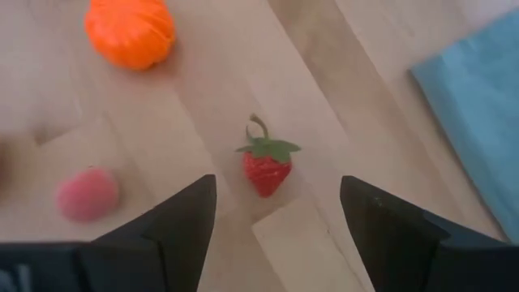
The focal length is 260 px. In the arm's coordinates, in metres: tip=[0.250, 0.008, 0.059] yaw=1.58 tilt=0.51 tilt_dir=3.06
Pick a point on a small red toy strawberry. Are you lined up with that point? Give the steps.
Small red toy strawberry: at (268, 163)
Going straight down, the gripper lands at: (270, 187)
Error right in the image ≈ -0.002 m
Error up in the image ≈ 0.015 m
Image right, in the arm's axes = (cos(yaw), sin(yaw)) = (cos(1.58), sin(1.58)) = (-0.009, 1.000)
Image up, in the arm's axes = (-sin(yaw), cos(yaw)) = (-1.000, -0.009)
Move = error right × image right + error up × image up = -0.002 × (-0.009, 1.000) + 0.015 × (-1.000, -0.009) = (-0.015, -0.002) m
New position = tip + move = (0.250, 0.008) + (-0.015, -0.002) = (0.235, 0.006) m
Length of the move = √((-0.015)² + (-0.002)²) = 0.015 m
Lined up (within 0.02 m)? 0.015 < 0.02, so yes
